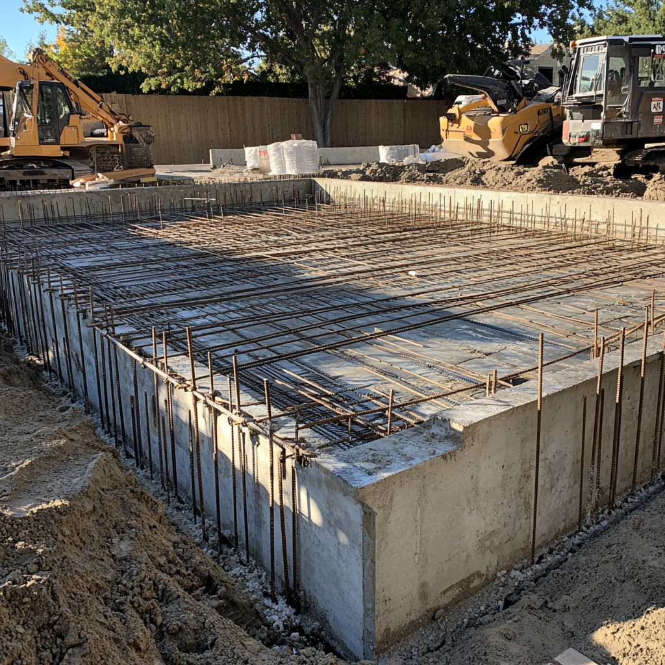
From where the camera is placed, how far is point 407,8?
2133cm

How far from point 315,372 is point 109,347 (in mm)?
1418

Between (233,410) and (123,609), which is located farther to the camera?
(233,410)

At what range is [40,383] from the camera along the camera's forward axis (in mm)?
5723

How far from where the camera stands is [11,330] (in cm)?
714

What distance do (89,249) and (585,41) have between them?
8.98 metres

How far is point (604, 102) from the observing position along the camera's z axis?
11.7m

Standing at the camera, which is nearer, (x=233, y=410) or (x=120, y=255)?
(x=233, y=410)

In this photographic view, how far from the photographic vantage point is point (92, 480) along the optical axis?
3139mm

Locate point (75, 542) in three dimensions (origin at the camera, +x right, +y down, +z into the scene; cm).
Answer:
(-102, 83, 274)

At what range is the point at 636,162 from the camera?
1234cm

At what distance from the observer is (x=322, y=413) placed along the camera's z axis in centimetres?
378

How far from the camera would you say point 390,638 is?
2.89 m

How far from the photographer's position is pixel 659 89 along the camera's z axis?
1163 centimetres

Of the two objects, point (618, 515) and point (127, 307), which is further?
point (127, 307)

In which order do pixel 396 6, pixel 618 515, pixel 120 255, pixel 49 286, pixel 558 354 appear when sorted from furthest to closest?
pixel 396 6 > pixel 120 255 > pixel 49 286 > pixel 558 354 > pixel 618 515

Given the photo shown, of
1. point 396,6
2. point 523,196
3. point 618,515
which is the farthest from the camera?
point 396,6

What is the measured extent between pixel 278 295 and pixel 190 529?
9.76 ft

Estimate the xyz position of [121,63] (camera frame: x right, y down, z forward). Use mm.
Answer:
(-7029, -8929, 22953)

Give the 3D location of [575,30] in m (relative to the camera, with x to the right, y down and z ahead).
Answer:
(8.46, -10.49, 24.00)

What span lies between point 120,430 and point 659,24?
89.8 feet

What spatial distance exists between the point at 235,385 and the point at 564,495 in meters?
1.83

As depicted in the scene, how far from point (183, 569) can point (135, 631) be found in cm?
58
